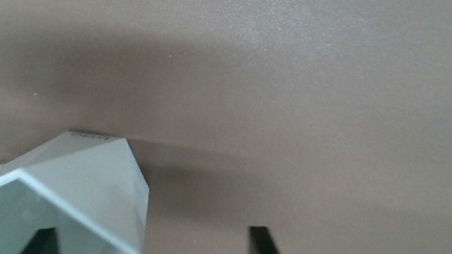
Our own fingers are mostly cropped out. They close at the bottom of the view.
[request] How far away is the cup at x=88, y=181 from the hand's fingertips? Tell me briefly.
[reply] I estimate 1.6 inches.
